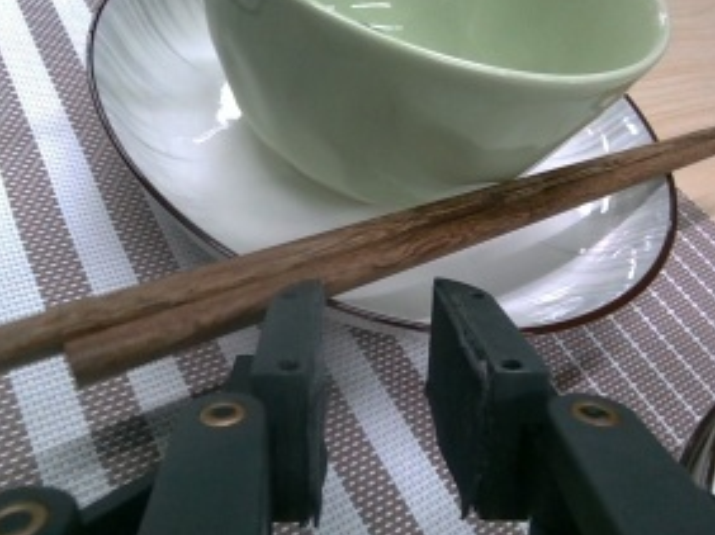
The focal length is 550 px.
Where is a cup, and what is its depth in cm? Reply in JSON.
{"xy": [412, 90], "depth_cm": 10.6}
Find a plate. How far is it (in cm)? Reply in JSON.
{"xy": [571, 264], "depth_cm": 16.6}
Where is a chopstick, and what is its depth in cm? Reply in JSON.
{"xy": [120, 328], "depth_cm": 8.4}
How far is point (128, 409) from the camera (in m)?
0.124
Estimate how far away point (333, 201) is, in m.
0.177
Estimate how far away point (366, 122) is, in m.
0.117
